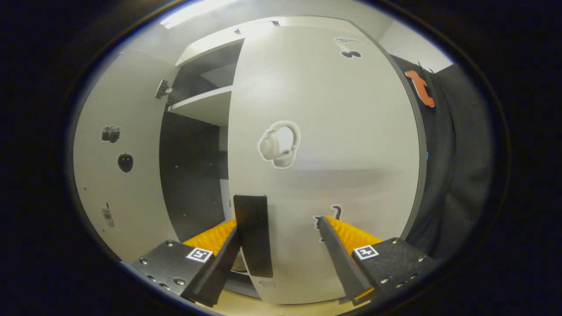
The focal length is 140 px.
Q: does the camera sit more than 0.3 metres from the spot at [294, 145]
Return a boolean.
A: False
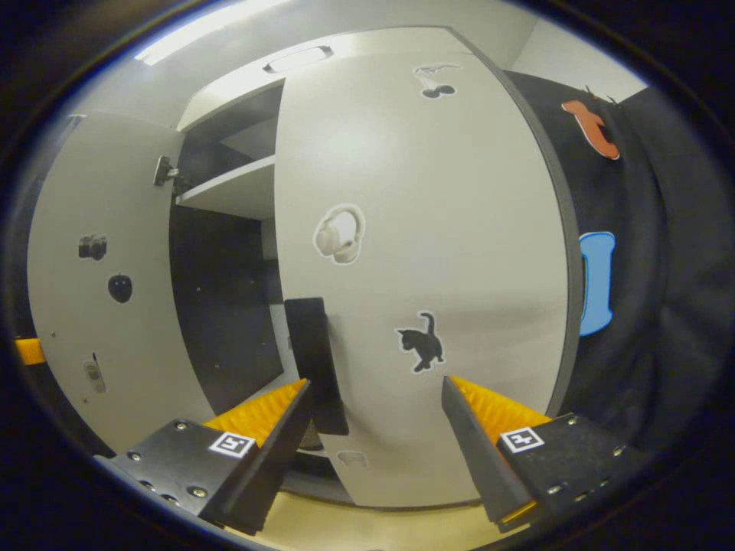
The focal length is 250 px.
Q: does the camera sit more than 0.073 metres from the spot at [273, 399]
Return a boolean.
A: True
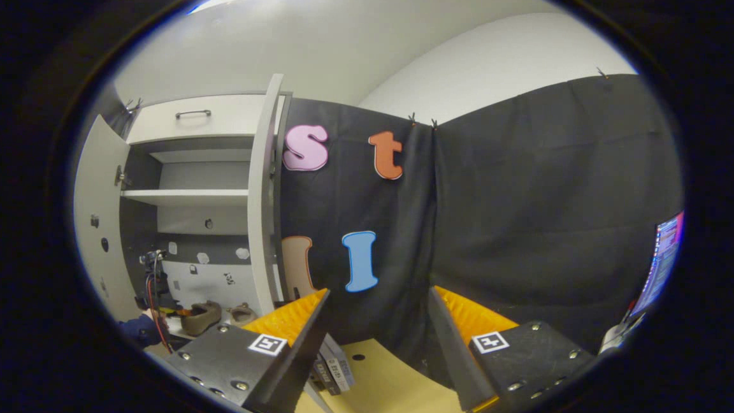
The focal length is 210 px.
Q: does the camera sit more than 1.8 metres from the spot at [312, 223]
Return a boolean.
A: False
